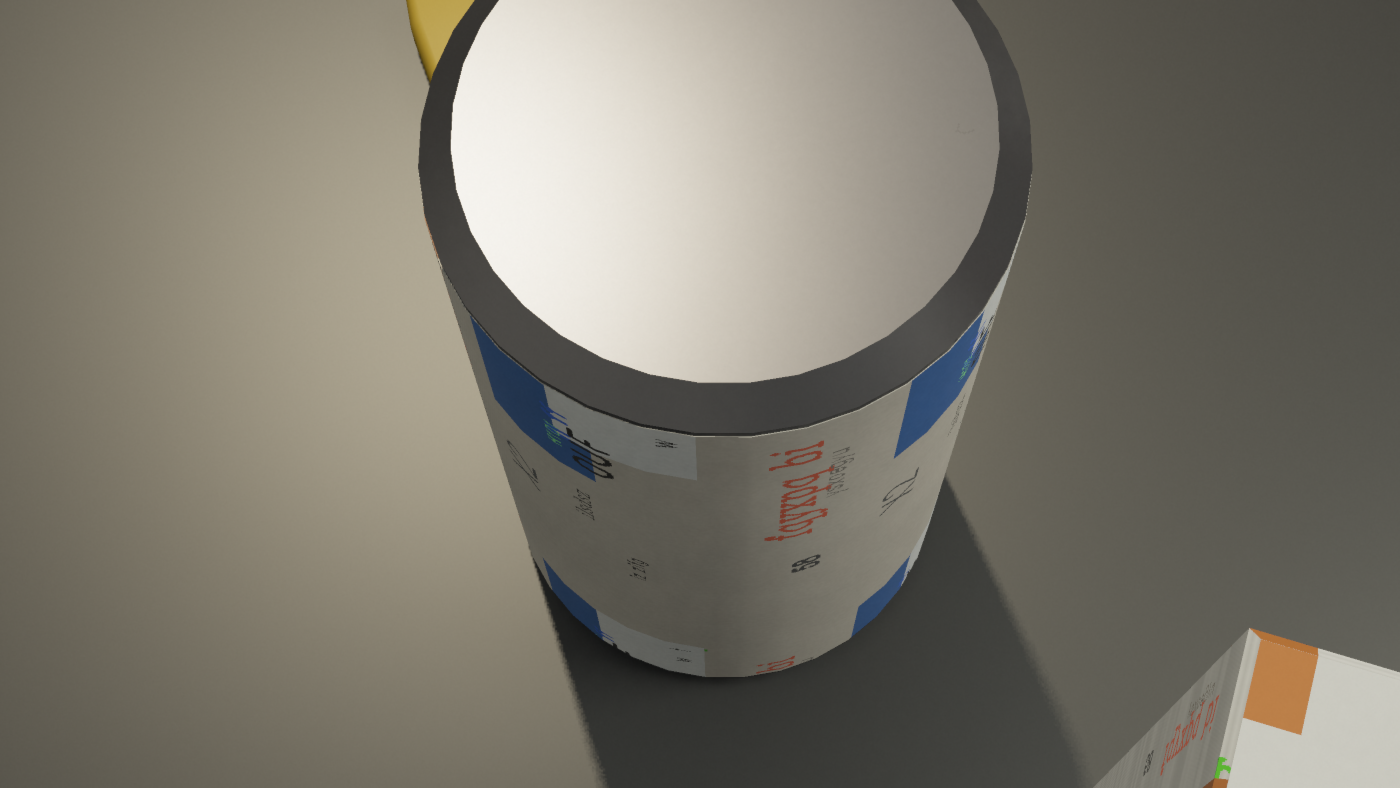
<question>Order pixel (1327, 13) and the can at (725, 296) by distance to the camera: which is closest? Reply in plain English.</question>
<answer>The can at (725, 296) is in front.</answer>
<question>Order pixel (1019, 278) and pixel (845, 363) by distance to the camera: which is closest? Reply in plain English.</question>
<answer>Pixel (845, 363) is in front.</answer>
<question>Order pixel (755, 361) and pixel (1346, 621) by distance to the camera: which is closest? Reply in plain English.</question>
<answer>Pixel (755, 361) is in front.</answer>
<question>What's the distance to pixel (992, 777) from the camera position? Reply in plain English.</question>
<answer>12.5 in or so.</answer>
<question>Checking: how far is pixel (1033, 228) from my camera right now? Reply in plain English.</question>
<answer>It's roughly 13.8 in from the lens.</answer>
